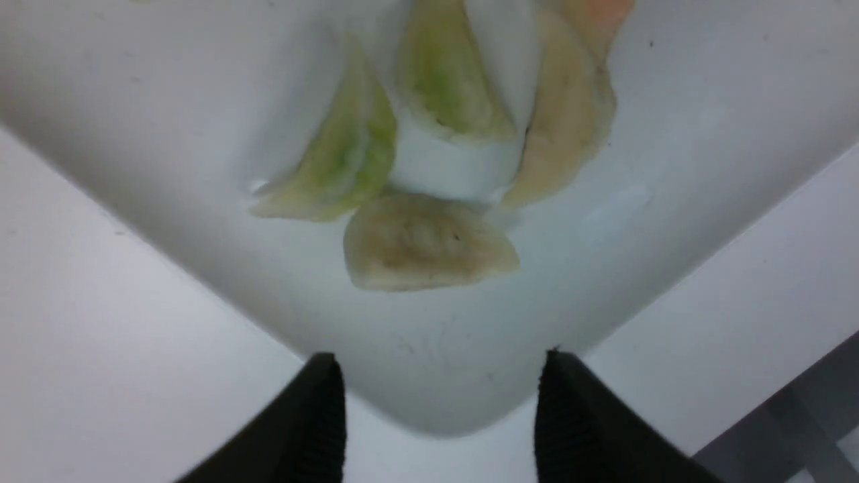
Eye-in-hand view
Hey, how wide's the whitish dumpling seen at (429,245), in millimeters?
30 millimeters
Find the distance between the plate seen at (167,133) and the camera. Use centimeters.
16.9 centimeters
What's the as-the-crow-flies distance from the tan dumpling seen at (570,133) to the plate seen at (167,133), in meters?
0.115 meters
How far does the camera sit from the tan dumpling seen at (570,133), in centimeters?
18.1 centimeters
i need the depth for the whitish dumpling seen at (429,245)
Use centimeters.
18.5 centimeters
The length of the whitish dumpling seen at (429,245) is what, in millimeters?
53 millimeters
